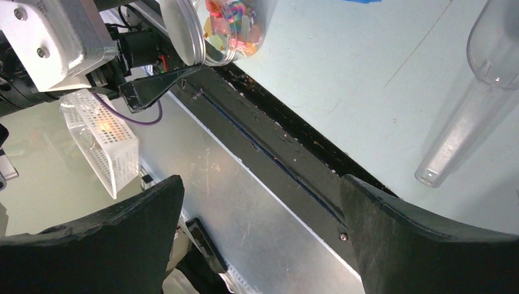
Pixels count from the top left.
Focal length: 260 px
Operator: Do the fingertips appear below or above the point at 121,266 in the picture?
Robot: In the picture, the fingertips are above the point at 121,266.
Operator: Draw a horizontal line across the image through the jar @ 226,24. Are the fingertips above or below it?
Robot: In the image, the fingertips are below the jar @ 226,24.
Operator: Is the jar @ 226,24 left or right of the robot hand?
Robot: Should be left.
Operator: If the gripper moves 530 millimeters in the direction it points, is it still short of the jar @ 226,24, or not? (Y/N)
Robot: N
